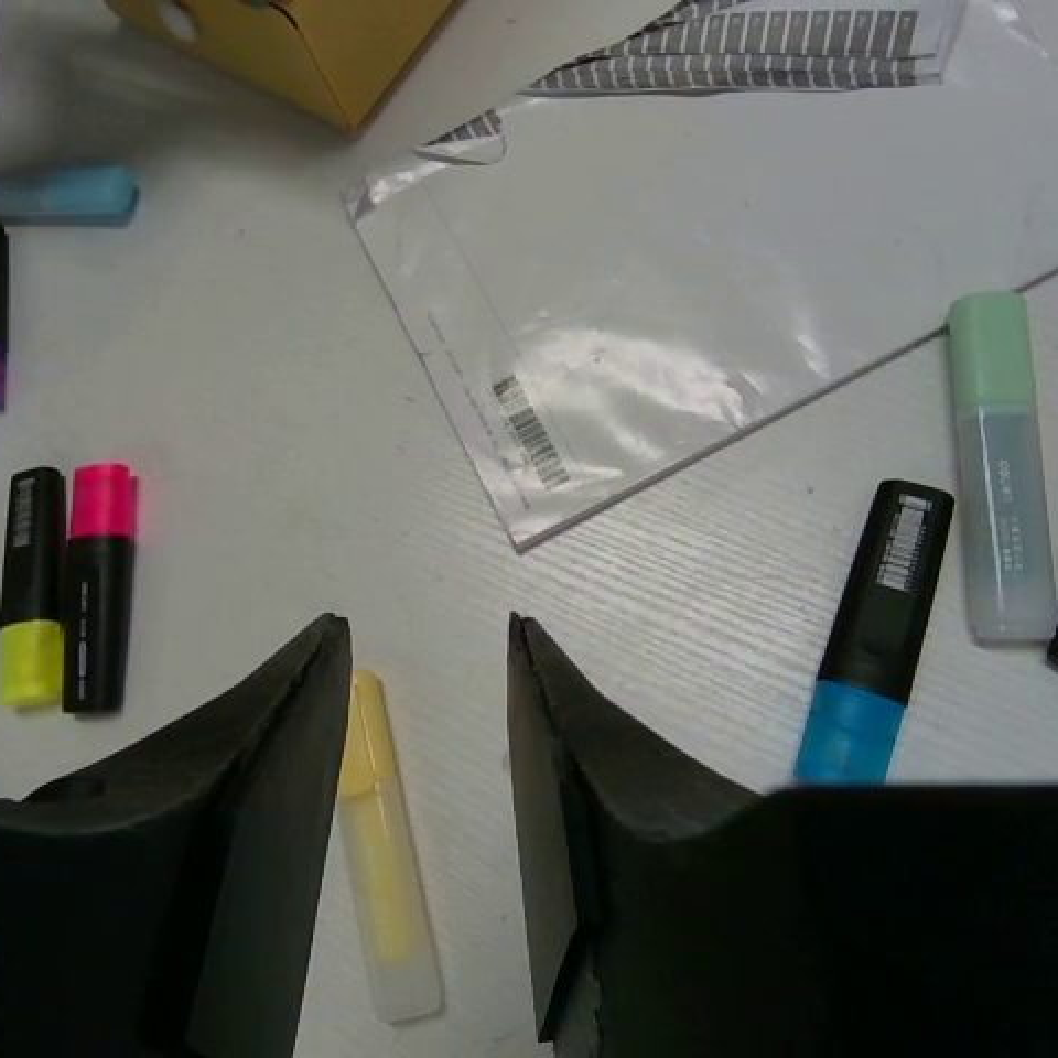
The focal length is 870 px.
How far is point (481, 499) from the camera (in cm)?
33.6
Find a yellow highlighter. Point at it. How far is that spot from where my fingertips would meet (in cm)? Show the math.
Where the fingertips would meet: at (426, 638), depth: about 14.9 cm
Yellow highlighter: at (382, 860), depth: about 29.6 cm
Forward = object depth - fingertip depth = 29.6 - 14.9 = 14.7 cm
Right of the fingertips: about -2.2 cm
Down from the fingertips: about 9.3 cm
Distance = sqrt(forward^2 + right^2 + down^2) = sqrt(14.7^2 + (-2.2)^2 + 9.3^2) = 17.5 cm
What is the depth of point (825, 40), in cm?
32.9
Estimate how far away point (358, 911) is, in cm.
30.4
